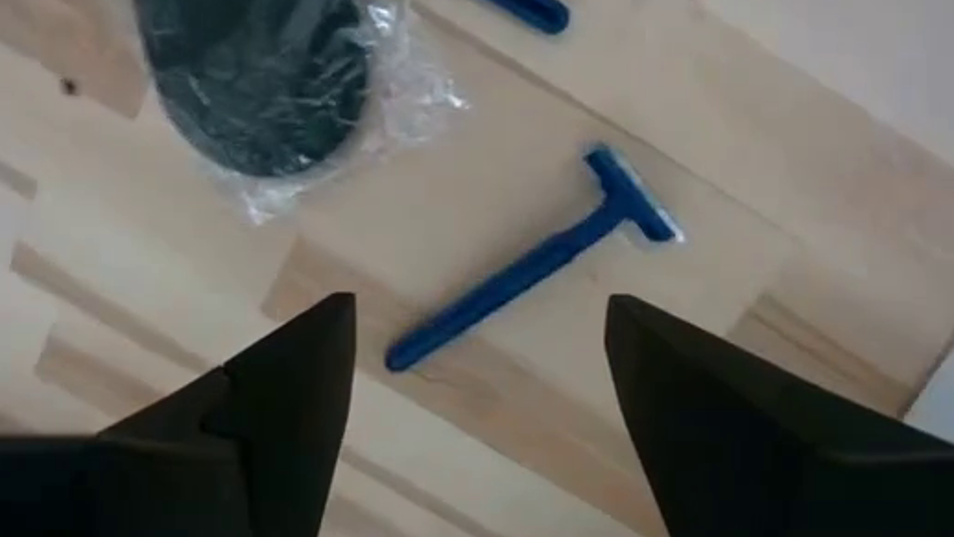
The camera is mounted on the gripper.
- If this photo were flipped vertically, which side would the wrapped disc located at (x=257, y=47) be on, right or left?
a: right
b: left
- b
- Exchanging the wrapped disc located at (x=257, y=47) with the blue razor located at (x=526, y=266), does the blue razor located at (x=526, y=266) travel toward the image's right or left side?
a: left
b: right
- a
